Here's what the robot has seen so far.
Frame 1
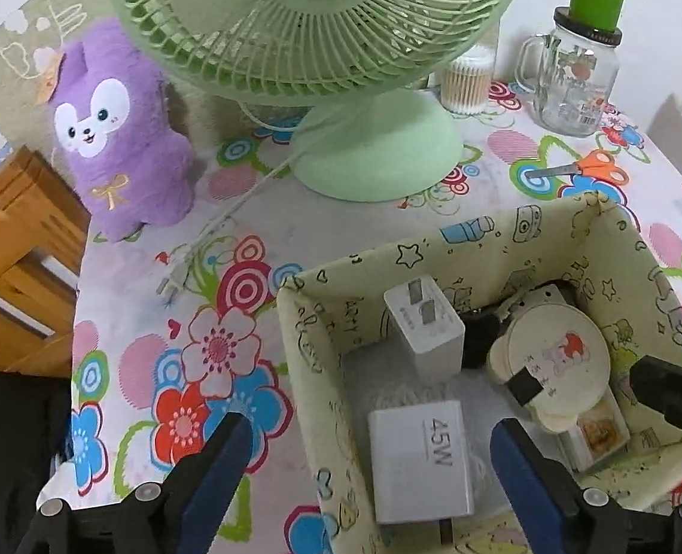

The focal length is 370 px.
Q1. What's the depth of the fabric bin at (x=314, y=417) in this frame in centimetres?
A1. 14.0 cm

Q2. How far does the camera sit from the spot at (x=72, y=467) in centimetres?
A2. 39.5 cm

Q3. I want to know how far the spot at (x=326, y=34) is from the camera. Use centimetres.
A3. 15.4 cm

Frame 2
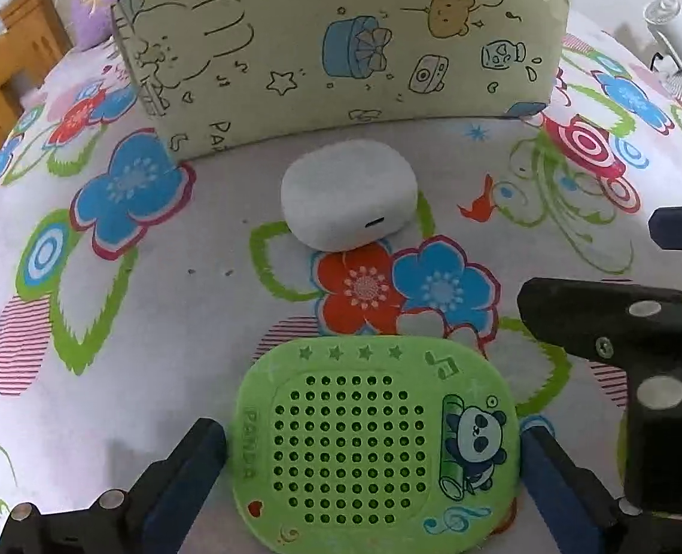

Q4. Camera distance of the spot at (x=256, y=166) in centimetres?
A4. 16.8 cm

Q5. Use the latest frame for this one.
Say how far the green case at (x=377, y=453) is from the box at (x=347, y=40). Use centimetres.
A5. 15.4 cm

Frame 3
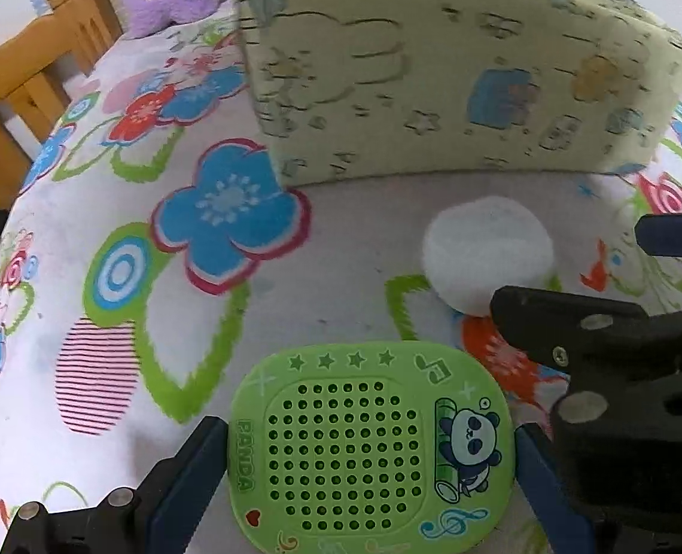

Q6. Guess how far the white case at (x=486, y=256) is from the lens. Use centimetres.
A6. 12.7 cm

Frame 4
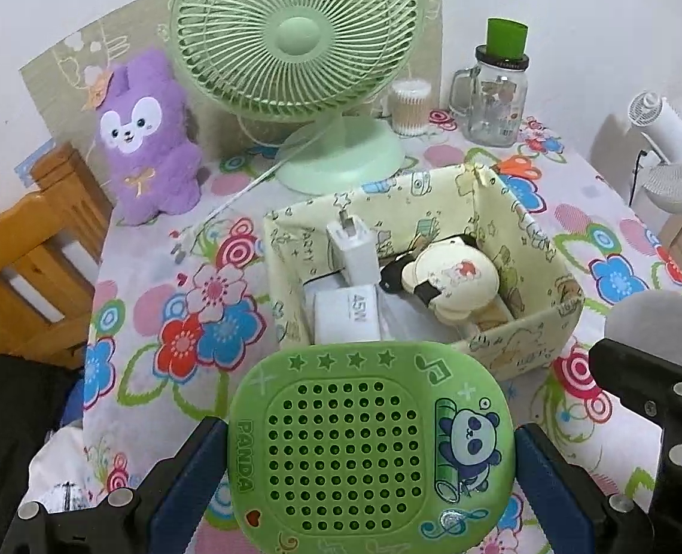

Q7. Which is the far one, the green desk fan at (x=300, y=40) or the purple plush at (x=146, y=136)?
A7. The purple plush

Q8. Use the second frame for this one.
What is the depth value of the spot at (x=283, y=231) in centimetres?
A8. 14.9 cm

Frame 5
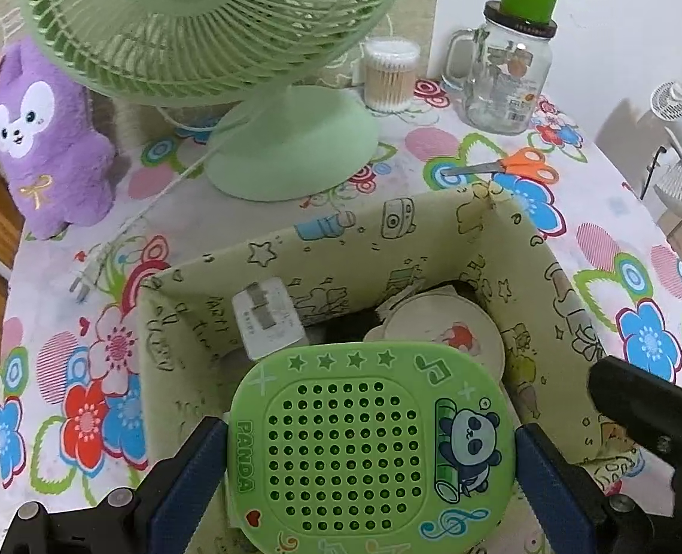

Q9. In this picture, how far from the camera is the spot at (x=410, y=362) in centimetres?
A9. 11.1 cm

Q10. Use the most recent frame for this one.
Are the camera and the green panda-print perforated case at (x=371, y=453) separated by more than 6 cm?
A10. Yes

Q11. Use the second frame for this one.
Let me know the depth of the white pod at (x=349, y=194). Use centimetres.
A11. 13.2 cm

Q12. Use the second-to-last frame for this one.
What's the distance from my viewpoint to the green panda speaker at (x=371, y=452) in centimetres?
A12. 9.9 cm

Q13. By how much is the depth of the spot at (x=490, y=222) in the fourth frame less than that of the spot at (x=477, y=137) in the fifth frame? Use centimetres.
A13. 5.4 cm

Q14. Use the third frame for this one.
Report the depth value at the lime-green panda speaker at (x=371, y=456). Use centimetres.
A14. 9.8 cm

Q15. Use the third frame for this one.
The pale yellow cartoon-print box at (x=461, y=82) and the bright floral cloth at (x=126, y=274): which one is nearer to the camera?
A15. The pale yellow cartoon-print box

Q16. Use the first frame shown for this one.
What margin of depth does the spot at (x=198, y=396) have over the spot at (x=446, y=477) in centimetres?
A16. 11.0 cm

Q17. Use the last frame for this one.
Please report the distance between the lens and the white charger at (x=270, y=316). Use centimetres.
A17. 16.2 cm

